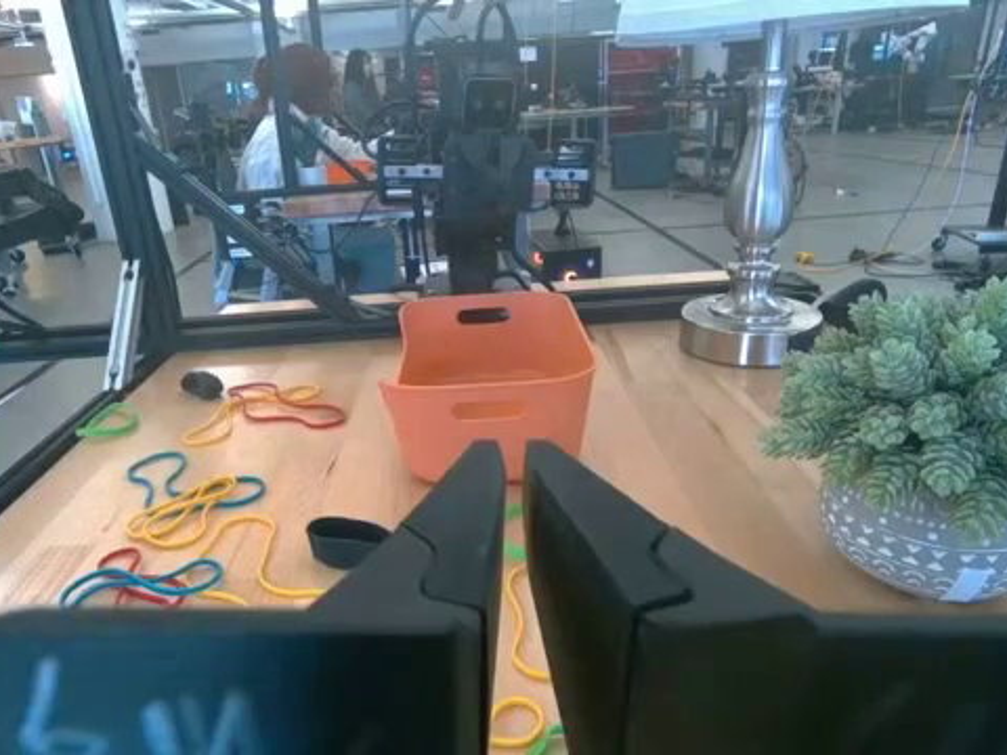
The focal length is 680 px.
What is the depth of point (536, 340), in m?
0.594
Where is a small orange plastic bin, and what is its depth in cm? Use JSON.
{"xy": [512, 342], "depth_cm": 60.0}
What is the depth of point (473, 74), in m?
0.582
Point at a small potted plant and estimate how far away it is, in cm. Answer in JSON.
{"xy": [951, 401], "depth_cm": 28.4}
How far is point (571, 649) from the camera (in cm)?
8.2
